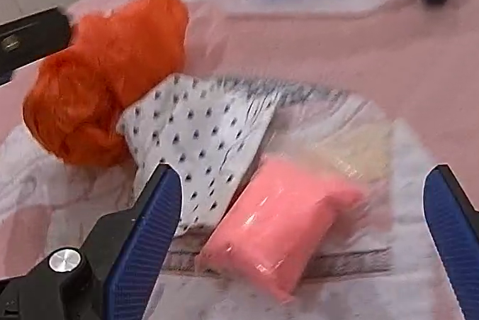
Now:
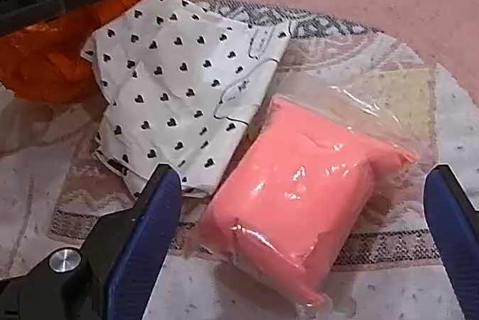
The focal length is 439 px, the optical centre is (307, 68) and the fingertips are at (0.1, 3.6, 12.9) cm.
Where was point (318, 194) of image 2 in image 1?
[287, 223]
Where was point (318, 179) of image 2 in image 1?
[291, 211]
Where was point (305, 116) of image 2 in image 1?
[285, 166]
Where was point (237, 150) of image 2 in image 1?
[234, 195]
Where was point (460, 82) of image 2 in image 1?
[415, 130]
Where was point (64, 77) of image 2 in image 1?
[99, 145]
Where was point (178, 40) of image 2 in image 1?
[190, 113]
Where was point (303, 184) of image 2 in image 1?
[279, 216]
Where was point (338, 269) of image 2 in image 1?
[310, 281]
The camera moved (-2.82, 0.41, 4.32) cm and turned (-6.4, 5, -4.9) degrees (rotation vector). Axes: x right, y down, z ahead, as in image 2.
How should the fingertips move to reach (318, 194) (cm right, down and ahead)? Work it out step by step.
Same point in image 1: (287, 223)
Lens distortion: small
Corrected for the turn = (287, 223) rotated by (6.4, -5, 4.9) degrees = (239, 167)
Disparity in x = 239 - 318 = -79 px
Pixels from centre = 239 - 307 = -68 px
Depth = (focal length * move right - pixels from centre * move ahead) / disparity = (439 * (-2.82) - (-68) * 4.32) / (-79) = (-1237.98 - (-293.76)) / (-79) = -944.22 / (-79) = 12.0 cm
Right of the camera ≈ 0.3 cm
Down from the camera ≈ 3.6 cm
Offset = (right, down, depth) - fingertips = (0.3, 3.6, 12.0) - (0.1, 3.6, 12.9) = (0.2, 0.0, -0.9) cm
Between the fingers? yes
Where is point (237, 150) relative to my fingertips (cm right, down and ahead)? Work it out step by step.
Same point in image 1: (234, 195)
Lens distortion: too large to triangulate
Depth ≈ 14.4 cm
Right of the camera ≈ -2.4 cm
Down from the camera ≈ 2.8 cm
Offset = (right, down, depth) - fingertips = (-2.4, 2.8, 14.4) - (0.1, 3.6, 12.9) = (-2.5, -0.8, 1.5) cm
Between the fingers? no
